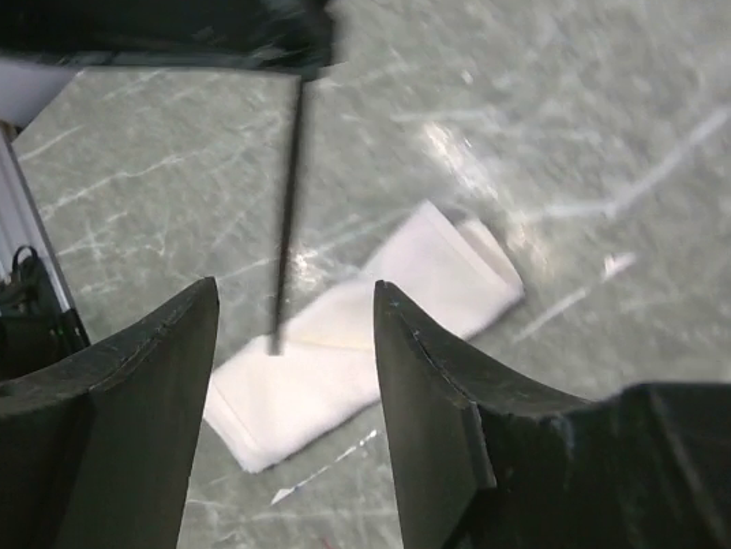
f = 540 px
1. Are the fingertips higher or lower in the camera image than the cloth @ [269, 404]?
higher
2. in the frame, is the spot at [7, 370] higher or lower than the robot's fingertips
lower
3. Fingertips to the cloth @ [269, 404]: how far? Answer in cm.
29.1
